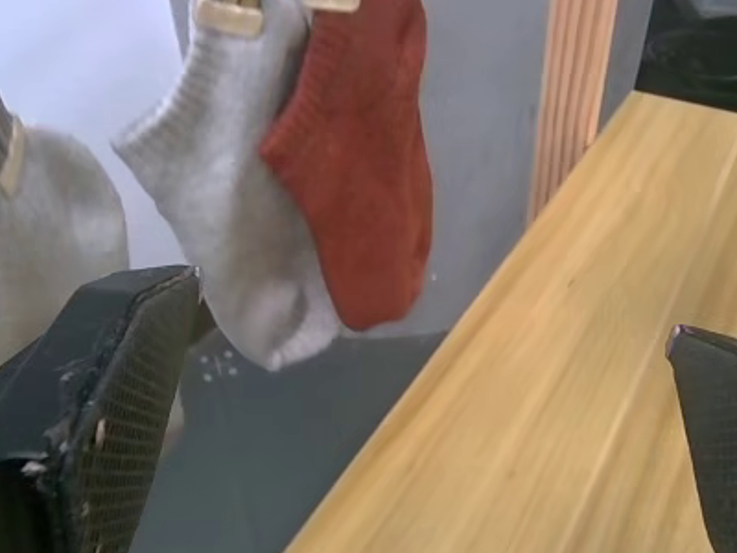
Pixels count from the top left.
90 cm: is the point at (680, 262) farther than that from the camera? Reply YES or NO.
NO
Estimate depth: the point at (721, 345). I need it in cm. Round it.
Roughly 9 cm.
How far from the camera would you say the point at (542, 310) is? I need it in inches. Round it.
Close to 17 in.
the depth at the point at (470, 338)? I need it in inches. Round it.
Maybe 16 in.
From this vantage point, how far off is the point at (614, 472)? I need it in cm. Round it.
34 cm or so.
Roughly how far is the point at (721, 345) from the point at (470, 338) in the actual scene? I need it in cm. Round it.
Looks like 32 cm.
